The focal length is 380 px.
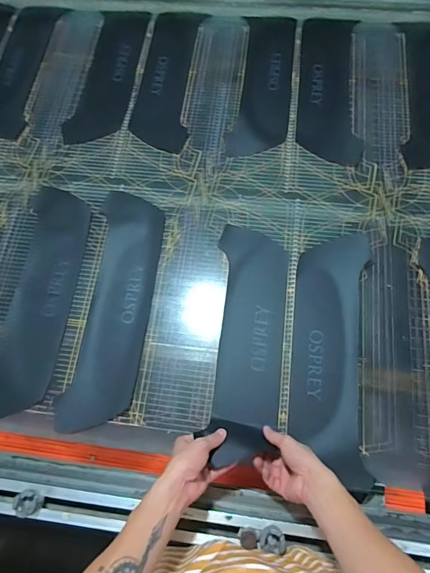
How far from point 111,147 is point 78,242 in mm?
252

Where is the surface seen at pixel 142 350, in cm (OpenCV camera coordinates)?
(-13.9, 12.3, 73.1)

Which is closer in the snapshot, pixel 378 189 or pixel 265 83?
pixel 378 189

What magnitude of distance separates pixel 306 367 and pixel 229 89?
701 millimetres

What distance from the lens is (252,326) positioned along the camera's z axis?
74.1cm

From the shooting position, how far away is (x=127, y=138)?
0.911 m

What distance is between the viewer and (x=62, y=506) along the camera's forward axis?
2.163 feet

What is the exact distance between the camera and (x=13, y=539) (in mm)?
1338

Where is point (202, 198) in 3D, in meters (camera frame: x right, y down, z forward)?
(-0.028, -0.196, 0.845)

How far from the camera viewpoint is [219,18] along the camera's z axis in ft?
3.405

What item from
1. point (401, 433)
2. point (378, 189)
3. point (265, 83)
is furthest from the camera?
point (265, 83)

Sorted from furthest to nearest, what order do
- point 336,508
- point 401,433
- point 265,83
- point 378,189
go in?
1. point 265,83
2. point 378,189
3. point 401,433
4. point 336,508

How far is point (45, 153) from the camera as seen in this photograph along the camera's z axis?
902 millimetres

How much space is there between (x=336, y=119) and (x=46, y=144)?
695 mm

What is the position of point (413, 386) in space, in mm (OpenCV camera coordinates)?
(363, 182, 695)

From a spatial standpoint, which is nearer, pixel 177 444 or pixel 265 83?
pixel 177 444

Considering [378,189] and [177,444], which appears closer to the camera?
[177,444]

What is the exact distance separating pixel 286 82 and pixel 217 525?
968 millimetres

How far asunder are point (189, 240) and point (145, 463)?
1.825 ft

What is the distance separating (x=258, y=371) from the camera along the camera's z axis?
714mm

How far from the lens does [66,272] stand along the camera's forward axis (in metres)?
0.787

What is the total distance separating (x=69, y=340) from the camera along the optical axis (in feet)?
2.487

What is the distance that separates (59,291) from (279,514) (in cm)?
57.9
